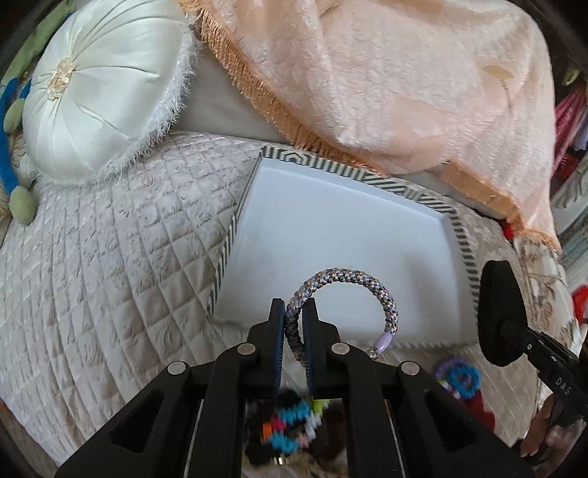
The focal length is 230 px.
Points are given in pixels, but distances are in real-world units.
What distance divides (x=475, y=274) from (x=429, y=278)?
0.081m

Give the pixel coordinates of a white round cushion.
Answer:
(103, 92)

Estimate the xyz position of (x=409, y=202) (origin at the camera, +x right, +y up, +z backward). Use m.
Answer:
(0.182, 0.070, -0.321)

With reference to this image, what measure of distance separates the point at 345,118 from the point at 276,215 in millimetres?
176

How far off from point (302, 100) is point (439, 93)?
227 mm

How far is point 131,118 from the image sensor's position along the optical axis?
0.649 feet

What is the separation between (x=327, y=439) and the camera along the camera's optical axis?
0.130 meters

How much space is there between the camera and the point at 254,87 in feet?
0.938

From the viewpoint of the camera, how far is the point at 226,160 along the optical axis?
0.315 meters

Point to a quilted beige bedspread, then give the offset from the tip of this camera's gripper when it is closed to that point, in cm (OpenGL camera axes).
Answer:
(110, 257), offset (-20.7, 2.2, -6.2)

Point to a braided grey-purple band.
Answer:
(353, 287)

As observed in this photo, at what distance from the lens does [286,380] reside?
0.569ft

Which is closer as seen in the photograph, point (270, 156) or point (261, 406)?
point (261, 406)

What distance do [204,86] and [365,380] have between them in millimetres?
438

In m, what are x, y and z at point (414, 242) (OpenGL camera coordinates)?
(0.171, 0.006, -0.291)

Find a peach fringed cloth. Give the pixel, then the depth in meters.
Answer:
(404, 74), 0.242 meters

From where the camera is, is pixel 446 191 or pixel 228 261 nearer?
pixel 228 261

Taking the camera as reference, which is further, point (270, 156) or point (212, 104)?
point (212, 104)

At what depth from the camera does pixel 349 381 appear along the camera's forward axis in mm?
61

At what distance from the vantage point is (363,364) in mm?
69

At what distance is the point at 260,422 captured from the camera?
124 mm
